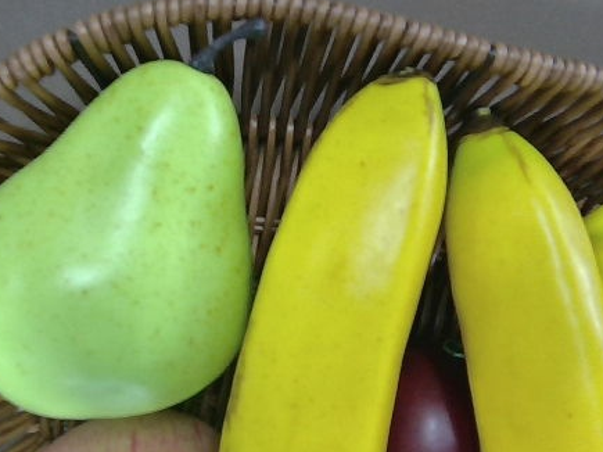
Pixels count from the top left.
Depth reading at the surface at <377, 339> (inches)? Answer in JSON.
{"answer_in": 5.2}
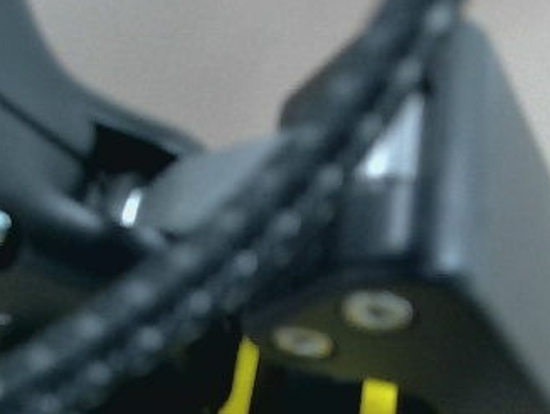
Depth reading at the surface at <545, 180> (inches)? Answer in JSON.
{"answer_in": 3.0}
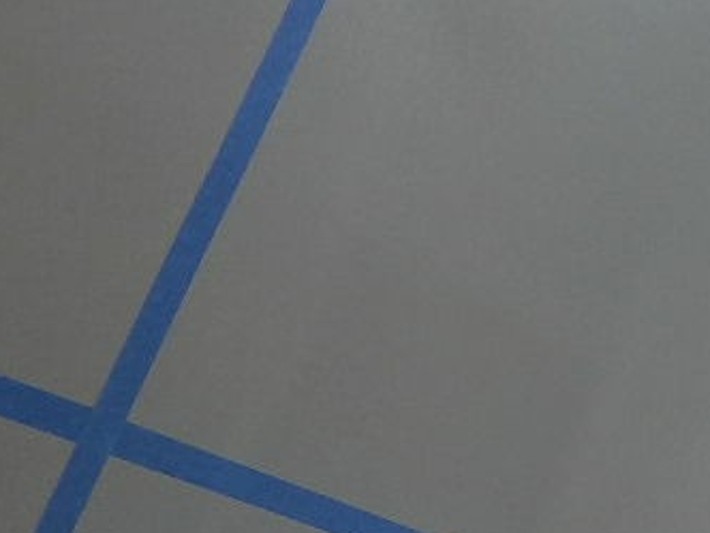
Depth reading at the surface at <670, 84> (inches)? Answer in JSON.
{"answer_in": 14.4}
